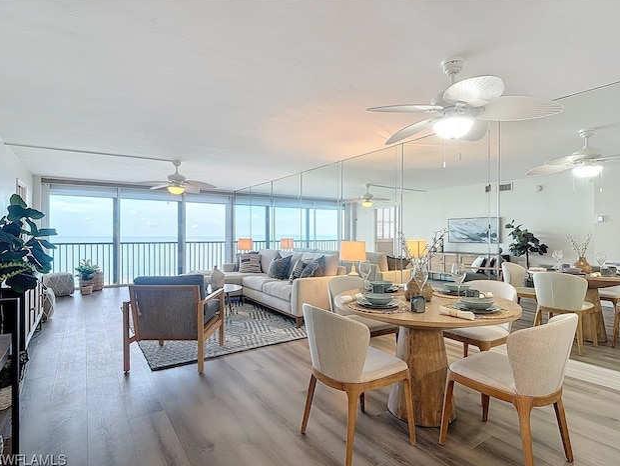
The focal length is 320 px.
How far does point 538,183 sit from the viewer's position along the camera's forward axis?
3.25 meters

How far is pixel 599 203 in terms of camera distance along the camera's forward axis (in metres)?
2.81

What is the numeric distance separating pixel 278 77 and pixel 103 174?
5.57 m

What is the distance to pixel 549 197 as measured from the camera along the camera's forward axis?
127 inches

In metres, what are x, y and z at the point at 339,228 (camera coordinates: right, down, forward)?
(0.60, -0.09, 6.38)

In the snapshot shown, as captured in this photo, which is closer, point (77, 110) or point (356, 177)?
point (77, 110)

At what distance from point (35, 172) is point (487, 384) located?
25.8 feet

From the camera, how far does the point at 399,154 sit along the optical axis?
4.59m

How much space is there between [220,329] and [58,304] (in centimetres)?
383

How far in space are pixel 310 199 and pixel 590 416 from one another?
19.6 ft

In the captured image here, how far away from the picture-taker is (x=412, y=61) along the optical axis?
211 cm

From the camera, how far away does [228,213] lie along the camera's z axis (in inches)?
349

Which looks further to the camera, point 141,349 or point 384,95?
point 141,349

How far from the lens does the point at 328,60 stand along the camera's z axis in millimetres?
2104

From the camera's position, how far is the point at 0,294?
7.59ft

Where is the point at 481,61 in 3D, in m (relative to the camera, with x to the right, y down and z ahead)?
(1.12, -1.11, 2.09)

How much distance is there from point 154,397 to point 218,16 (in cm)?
255

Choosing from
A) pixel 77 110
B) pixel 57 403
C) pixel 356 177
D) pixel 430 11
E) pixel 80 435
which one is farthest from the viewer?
pixel 356 177

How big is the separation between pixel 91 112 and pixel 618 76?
4.38 m

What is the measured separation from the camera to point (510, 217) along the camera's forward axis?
11.3 ft

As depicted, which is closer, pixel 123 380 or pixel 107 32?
pixel 107 32

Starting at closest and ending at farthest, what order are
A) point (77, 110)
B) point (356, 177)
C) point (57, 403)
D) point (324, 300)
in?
point (57, 403), point (77, 110), point (324, 300), point (356, 177)

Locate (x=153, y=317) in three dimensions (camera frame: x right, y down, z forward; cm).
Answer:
(-139, 75, 285)
